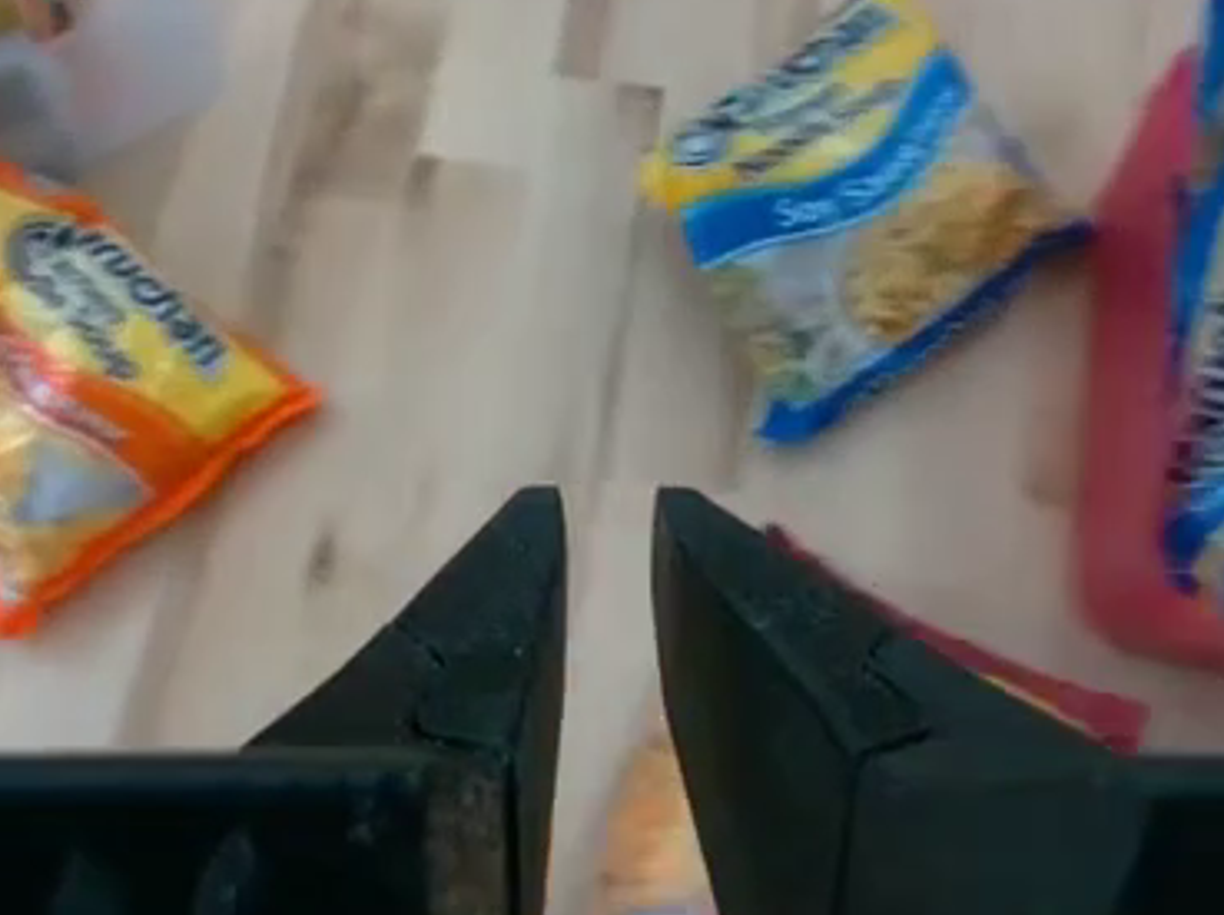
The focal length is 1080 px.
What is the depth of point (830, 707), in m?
0.06
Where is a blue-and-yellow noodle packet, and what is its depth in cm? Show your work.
Position in the image: (867, 207)
Edge pixels: (718, 304), (982, 103)
Size in pixels = sqrt((982 - 718)^2 + (304 - 103)^2) = 332 px
Physical size ≈ 11.4 cm
Distance = focal length * physical size / size in pixels = 1080 * 11.4 / 332 = 37.1 cm
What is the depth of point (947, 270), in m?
0.34
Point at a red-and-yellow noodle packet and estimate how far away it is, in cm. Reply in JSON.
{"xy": [77, 406], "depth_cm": 32.7}
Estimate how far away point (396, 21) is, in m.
0.43
